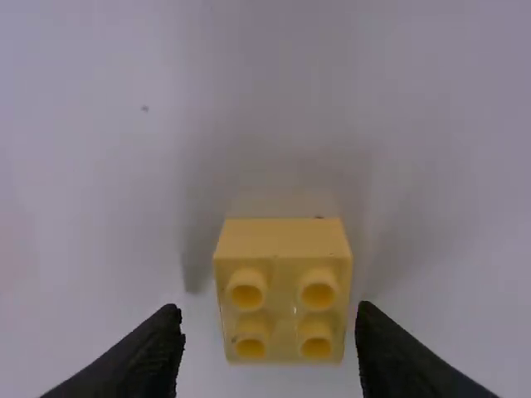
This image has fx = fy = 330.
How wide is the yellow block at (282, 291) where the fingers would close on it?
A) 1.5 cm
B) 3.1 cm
B

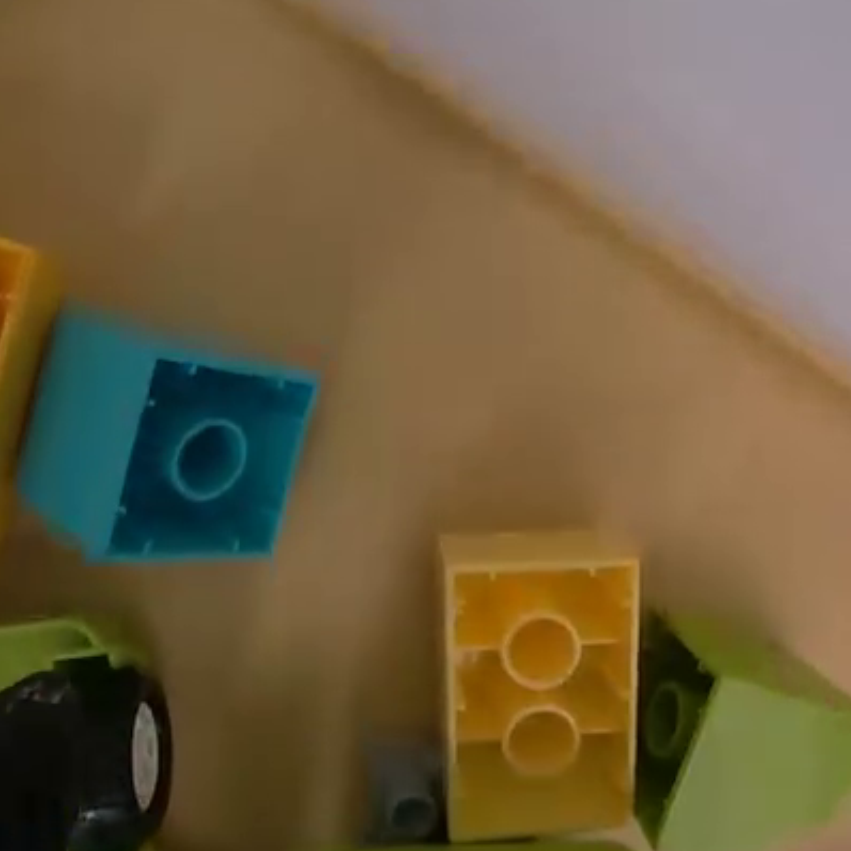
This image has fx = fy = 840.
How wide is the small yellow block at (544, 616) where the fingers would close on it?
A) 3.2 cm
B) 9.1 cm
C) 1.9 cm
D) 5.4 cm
A

